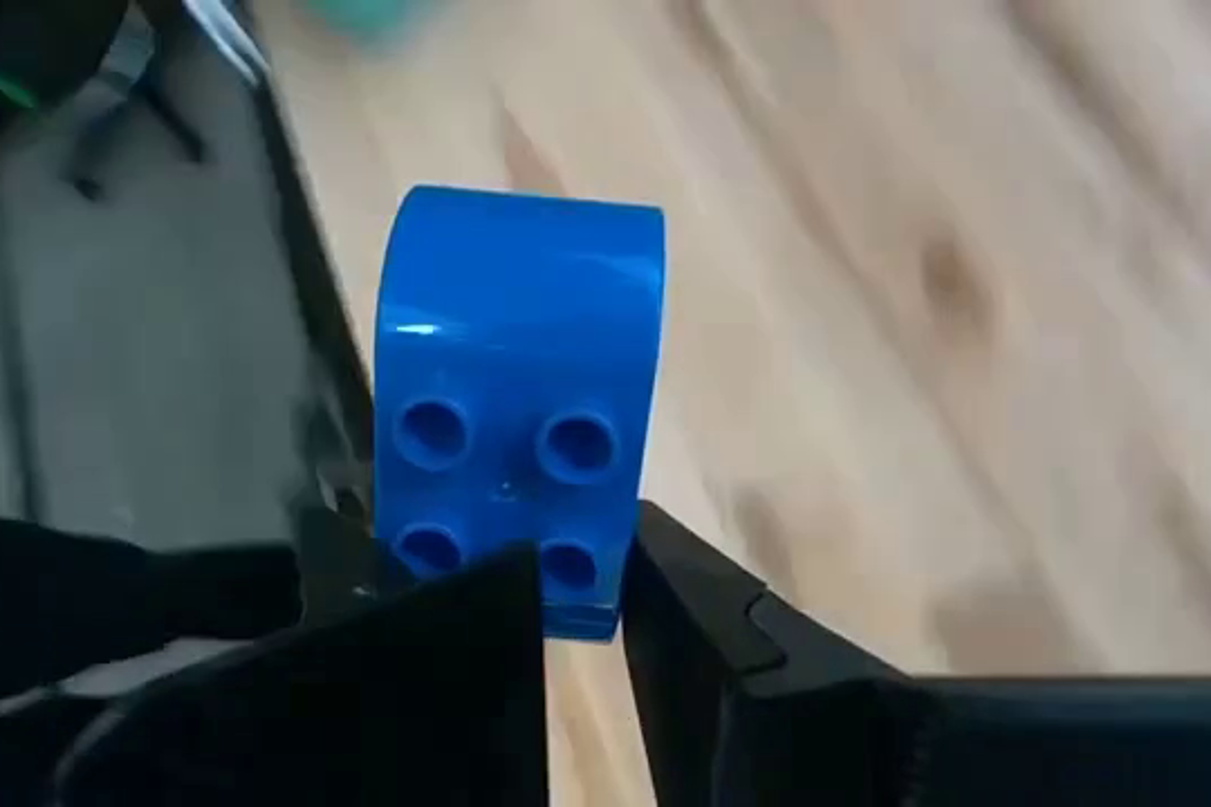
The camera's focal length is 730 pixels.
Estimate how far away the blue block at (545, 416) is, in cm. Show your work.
Physical size ≈ 3.1 cm
Endpoints: (372, 400), (647, 426)
Size in the image = √((647 − 372)² + (426 − 400)²) = 276 px
Distance = focal length × physical size / size in the image = 730 × 3.1 / 276 = 8.2 cm
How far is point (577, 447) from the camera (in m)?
0.085
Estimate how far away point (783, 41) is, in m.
0.313
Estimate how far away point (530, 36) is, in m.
0.368
